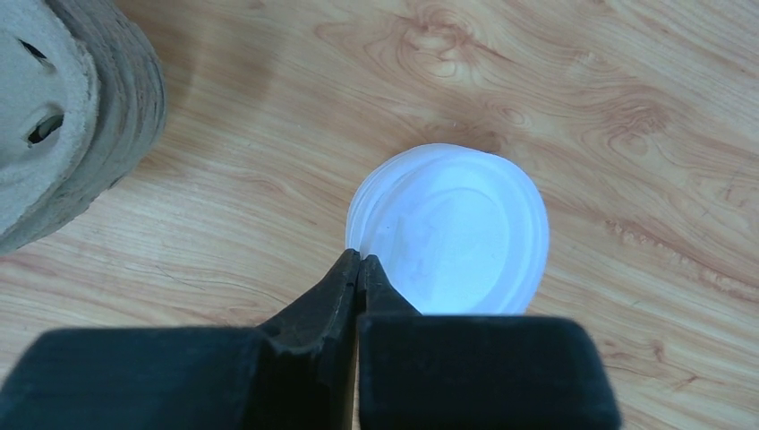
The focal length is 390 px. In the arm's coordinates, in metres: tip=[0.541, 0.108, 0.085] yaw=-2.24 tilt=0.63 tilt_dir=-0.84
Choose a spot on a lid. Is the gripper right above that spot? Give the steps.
Lid: pixel (449, 219)
Spot straight below the gripper: (353, 218)
Offset right in the image ≈ 0.038 m
Offset up in the image ≈ 0.012 m
Image right, in the arm's axes = (cos(yaw), sin(yaw)) = (cos(-2.24), sin(-2.24)) = (-0.620, -0.784)
Image up, in the arm's axes = (-sin(yaw), cos(yaw)) = (0.784, -0.620)
Move = offset right × image right + offset up × image up = 0.038 × (-0.620, -0.784) + 0.012 × (0.784, -0.620) = (-0.014, -0.037) m
New position = tip + move = (0.541, 0.108) + (-0.014, -0.037) = (0.527, 0.071) m
Distance to move = √((-0.014)² + (-0.037)²) = 0.040 m
Lined up (within 0.02 m)? 0.040 ≥ 0.02, so no
